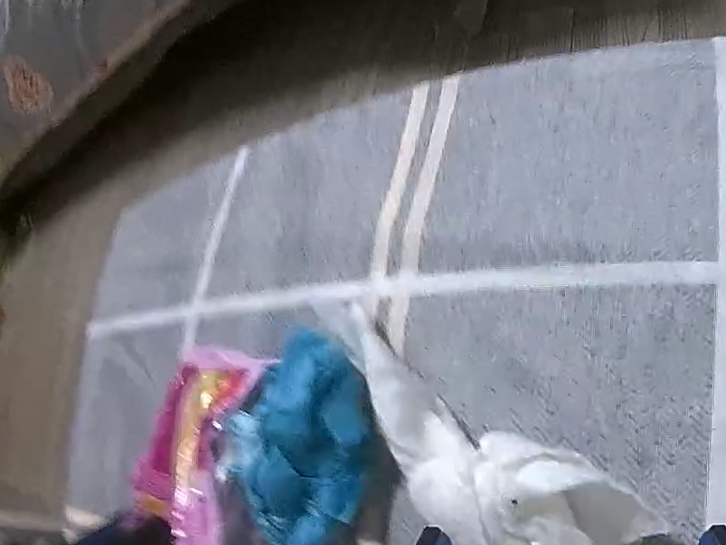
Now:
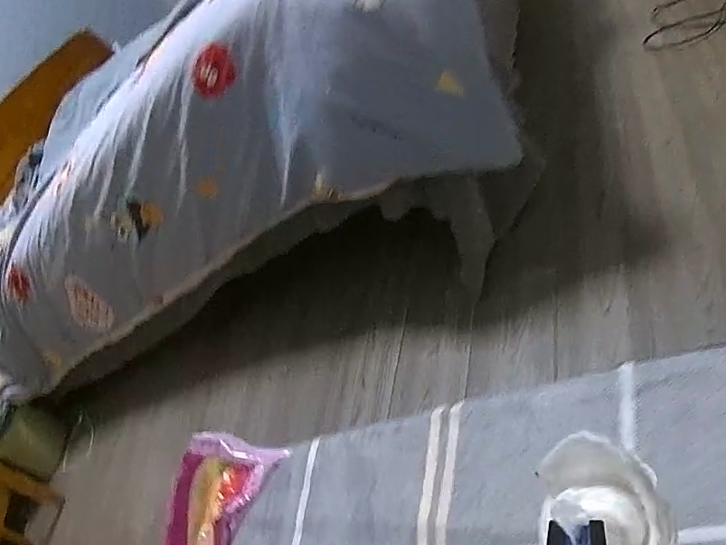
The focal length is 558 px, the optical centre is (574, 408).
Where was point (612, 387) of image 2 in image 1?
[701, 58]
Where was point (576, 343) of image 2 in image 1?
hidden
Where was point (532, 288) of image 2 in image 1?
[543, 26]
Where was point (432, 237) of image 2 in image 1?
out of view
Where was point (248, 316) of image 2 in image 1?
[204, 77]
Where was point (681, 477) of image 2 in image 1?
out of view
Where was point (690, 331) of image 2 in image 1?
out of view
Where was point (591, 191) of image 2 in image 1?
out of view
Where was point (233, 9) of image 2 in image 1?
out of view
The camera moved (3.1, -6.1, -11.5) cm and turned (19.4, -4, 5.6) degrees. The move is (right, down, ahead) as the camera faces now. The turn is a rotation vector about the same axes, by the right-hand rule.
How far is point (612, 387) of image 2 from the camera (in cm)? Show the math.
Match in image 1: (701, 58)
Lens distortion: too large to triangulate
Depth ≈ 33.1 cm
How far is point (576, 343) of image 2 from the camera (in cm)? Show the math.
Match in image 1: hidden, so can't triangulate
Depth ≈ 66.2 cm
